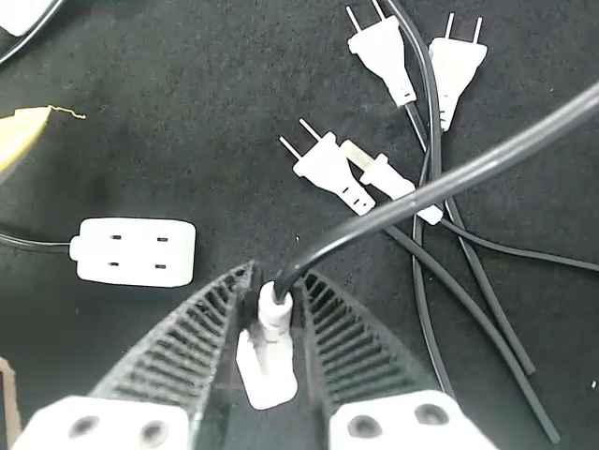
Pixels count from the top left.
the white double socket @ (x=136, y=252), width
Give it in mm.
Approximately 29 millimetres

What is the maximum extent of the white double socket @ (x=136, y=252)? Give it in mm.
Approximately 55 millimetres

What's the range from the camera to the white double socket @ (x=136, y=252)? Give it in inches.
Approximately 7.3 inches

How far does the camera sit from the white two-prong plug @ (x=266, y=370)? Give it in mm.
Approximately 131 millimetres

